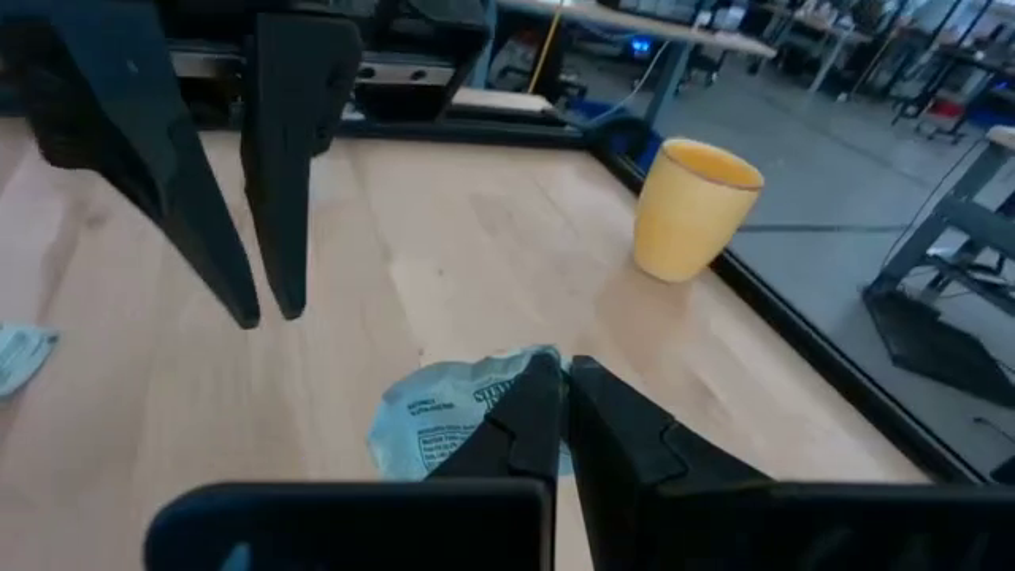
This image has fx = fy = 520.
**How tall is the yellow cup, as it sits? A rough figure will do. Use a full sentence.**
The yellow cup rises 103 mm from the table.

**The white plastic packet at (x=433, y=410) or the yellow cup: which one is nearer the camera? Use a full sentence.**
Of the white plastic packet at (x=433, y=410) and the yellow cup, the one in front from the camera's view is the white plastic packet.

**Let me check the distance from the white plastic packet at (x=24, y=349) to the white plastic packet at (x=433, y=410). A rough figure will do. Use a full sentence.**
Taking depth into account, the white plastic packet at (x=24, y=349) and the white plastic packet at (x=433, y=410) are 254 mm apart.

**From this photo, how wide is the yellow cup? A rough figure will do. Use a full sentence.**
The real-world width of the yellow cup is close to 81 mm.

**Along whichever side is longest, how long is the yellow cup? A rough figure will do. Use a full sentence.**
The real-world length of the yellow cup comes to approximately 118 mm.

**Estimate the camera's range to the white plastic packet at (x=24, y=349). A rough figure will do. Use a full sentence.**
The range from the camera to the white plastic packet at (x=24, y=349) is 247 mm.

